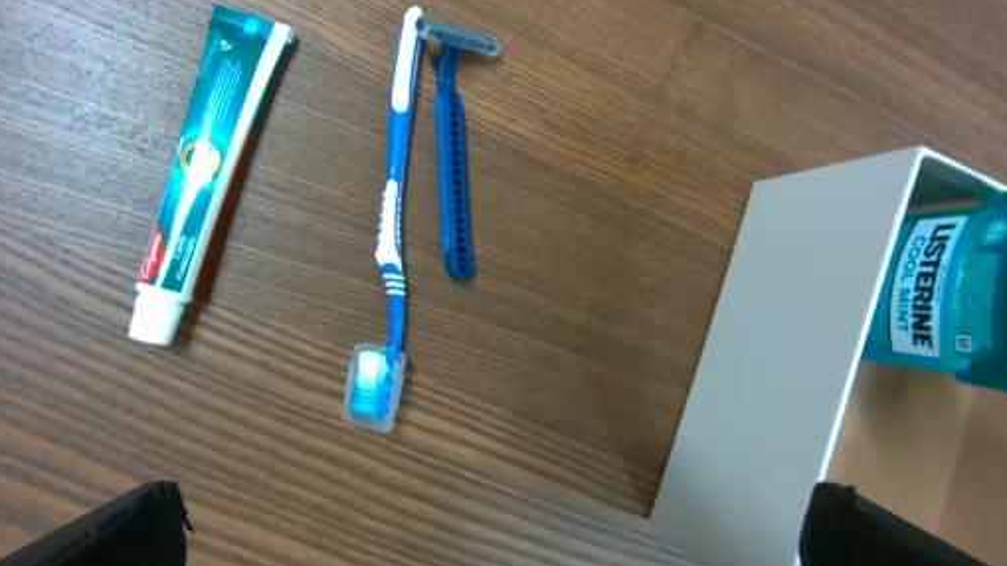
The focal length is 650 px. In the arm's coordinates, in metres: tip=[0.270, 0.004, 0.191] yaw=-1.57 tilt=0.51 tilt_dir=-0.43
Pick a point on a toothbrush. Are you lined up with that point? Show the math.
Toothbrush: pixel (380, 363)
Going straight down, the gripper lands at: (393, 364)
Gap right in the image ~ -0.005 m
Gap up in the image ~ 0.001 m
Image right, in the arm's axes = (cos(yaw), sin(yaw)) = (cos(-1.57), sin(-1.57)) = (0.001, -1.000)
Image up, in the arm's axes = (-sin(yaw), cos(yaw)) = (1.000, 0.001)
Move = gap right * image right + gap up * image up = -0.005 * (0.001, -1.000) + 0.001 * (1.000, 0.001) = (0.001, 0.005) m
Goal = tip + move = (0.270, 0.004) + (0.001, 0.005) = (0.271, 0.009) m
Length of the move = sqrt(0.001**2 + 0.005**2) = 0.005 m
Lined up (within 0.02 m)? 0.005 < 0.02, so yes
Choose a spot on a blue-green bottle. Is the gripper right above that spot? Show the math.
Blue-green bottle: pixel (1004, 297)
Going straight down, the gripper lands at: (393, 364)
Gap right in the image ~ 0.203 m
Gap up in the image ~ 0.033 m
Image right, in the arm's axes = (cos(yaw), sin(yaw)) = (cos(-1.57), sin(-1.57)) = (0.001, -1.000)
Image up, in the arm's axes = (-sin(yaw), cos(yaw)) = (1.000, 0.001)
Move = gap right * image right + gap up * image up = 0.203 * (0.001, -1.000) + 0.033 * (1.000, 0.001) = (0.033, -0.203) m
Goal = tip + move = (0.270, 0.004) + (0.033, -0.203) = (0.303, -0.199) m
Length of the move = sqrt(0.033**2 + (-0.203)**2) = 0.206 m
Lined up (within 0.02 m)? 0.206 >= 0.02, so no
